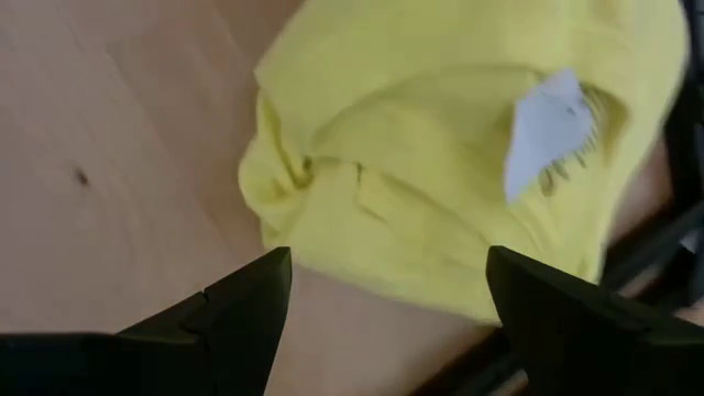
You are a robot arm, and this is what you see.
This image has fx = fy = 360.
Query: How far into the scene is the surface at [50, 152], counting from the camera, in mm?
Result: 140 millimetres
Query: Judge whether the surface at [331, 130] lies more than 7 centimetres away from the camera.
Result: Yes
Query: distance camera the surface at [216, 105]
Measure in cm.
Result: 15.9 centimetres
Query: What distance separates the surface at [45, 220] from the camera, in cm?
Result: 14.3 centimetres
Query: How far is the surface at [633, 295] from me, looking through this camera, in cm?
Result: 27.5 centimetres
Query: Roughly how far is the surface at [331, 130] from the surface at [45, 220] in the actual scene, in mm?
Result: 122 millimetres
